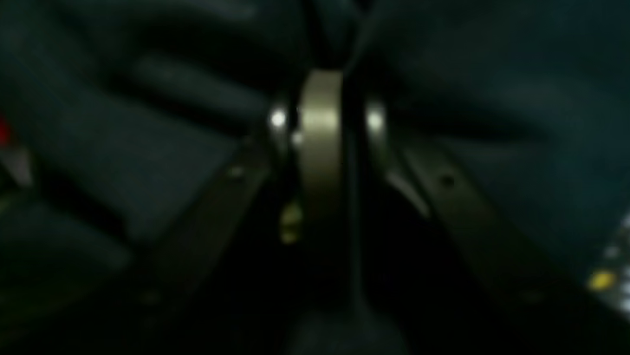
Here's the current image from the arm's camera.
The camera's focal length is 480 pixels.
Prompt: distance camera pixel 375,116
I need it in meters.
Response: It's roughly 0.097m from the lens.

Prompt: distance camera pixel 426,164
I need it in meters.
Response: It's roughly 0.085m from the lens.

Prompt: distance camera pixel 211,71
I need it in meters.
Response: It's roughly 0.128m from the lens.

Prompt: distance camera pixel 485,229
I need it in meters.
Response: It's roughly 0.070m from the lens.

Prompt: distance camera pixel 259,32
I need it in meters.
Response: It's roughly 0.121m from the lens.

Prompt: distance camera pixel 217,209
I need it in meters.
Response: It's roughly 0.077m from the lens.

